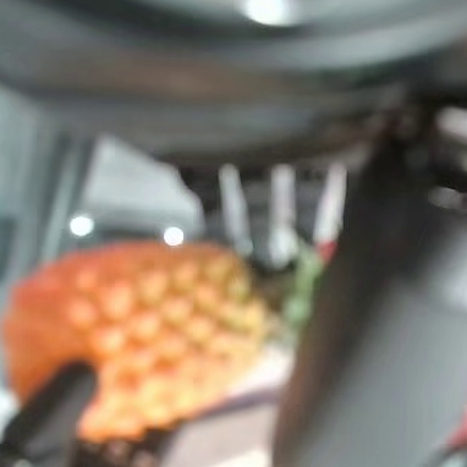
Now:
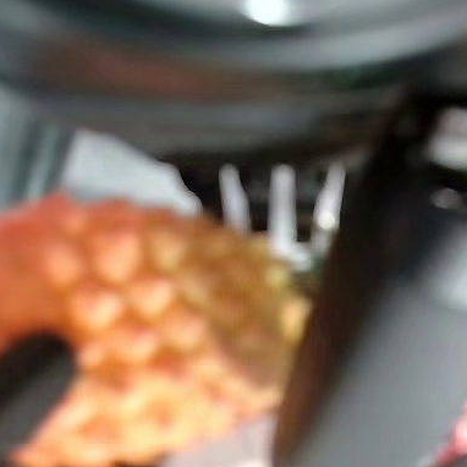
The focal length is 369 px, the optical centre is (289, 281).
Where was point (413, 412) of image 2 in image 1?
on the gripper
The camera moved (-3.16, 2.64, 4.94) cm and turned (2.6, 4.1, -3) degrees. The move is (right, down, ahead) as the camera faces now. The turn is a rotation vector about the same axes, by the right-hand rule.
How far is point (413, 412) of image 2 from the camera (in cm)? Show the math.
In image 1: it moves with the camera, so can't triangulate
Depth ~ 7.2 cm
